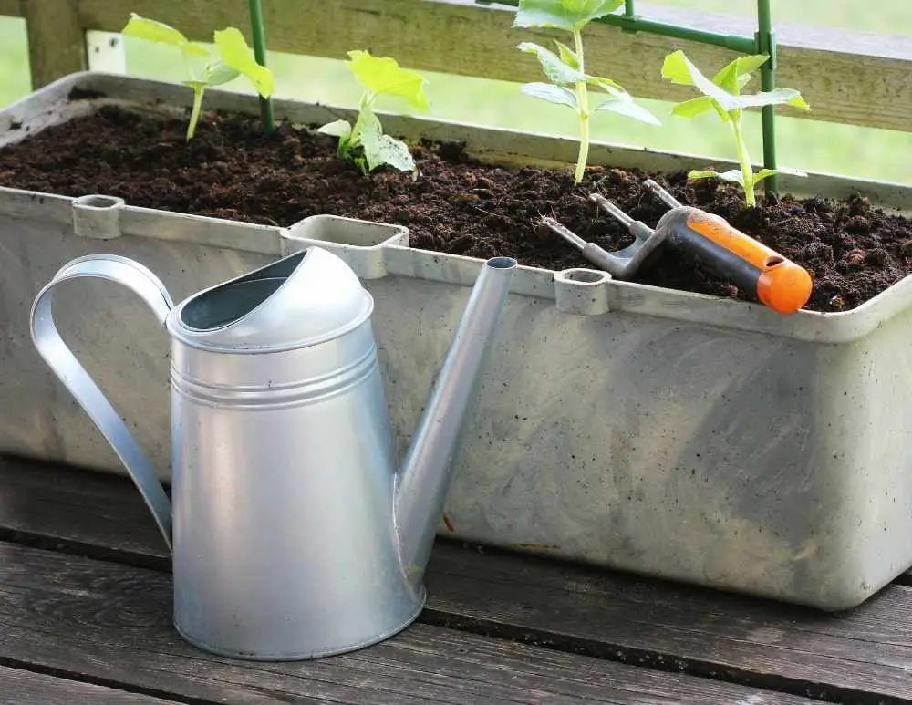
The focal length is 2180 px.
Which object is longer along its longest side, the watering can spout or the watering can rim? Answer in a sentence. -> That's the watering can spout.
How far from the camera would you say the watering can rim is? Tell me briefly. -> 1.48 meters or so.
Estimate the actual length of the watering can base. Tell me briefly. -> Around 0.16 meters long.
